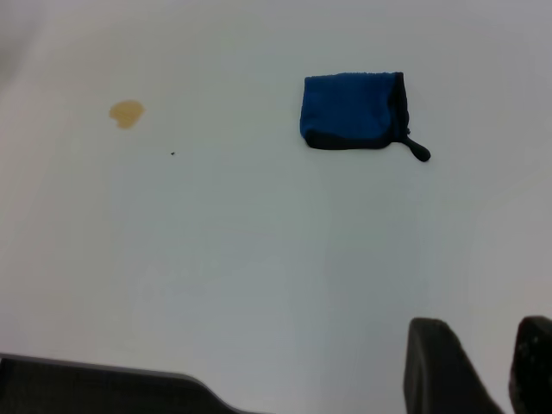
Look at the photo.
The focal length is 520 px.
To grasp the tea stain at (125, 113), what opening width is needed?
About 4.0 cm.
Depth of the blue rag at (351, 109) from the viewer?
62.2 cm or so.
